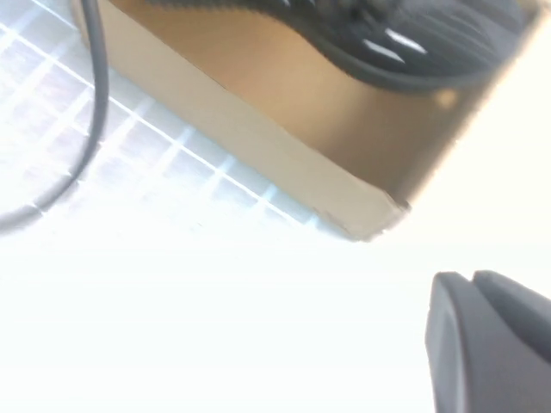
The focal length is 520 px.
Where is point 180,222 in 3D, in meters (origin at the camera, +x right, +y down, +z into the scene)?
(-0.077, 0.009, 0.456)

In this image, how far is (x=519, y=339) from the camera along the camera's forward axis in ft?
0.284

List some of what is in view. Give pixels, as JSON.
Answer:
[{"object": "shoe box", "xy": [259, 112]}]

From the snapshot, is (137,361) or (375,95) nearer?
(137,361)

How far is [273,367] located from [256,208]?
0.452 feet

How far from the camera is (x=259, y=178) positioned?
1.552 ft

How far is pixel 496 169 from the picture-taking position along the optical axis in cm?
49.6

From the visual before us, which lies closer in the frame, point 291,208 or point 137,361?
point 137,361

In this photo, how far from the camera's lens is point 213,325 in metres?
0.435

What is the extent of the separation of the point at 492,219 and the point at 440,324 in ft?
1.359

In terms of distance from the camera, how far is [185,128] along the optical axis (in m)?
0.479

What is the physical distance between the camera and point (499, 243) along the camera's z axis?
476 mm

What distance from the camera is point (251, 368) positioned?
0.429 metres

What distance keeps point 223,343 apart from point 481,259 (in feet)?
0.796

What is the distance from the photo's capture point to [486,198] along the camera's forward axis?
487mm

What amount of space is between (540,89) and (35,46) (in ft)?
1.611

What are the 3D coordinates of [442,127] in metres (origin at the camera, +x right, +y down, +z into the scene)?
(0.164, -0.080, 0.490)
